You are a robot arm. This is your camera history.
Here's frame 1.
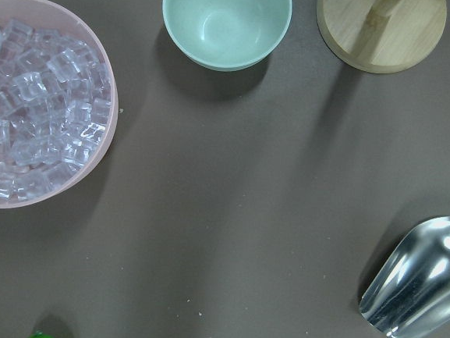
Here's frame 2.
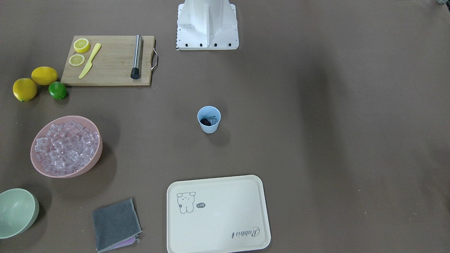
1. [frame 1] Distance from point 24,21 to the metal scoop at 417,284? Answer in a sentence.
That's roughly 489 mm.
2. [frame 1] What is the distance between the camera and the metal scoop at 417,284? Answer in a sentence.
The metal scoop at 417,284 sits about 383 mm away.
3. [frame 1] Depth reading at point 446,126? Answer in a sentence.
It's 420 mm away.
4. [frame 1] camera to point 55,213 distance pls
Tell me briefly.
About 407 mm.
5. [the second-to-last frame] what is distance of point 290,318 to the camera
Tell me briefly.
397 mm, roughly.
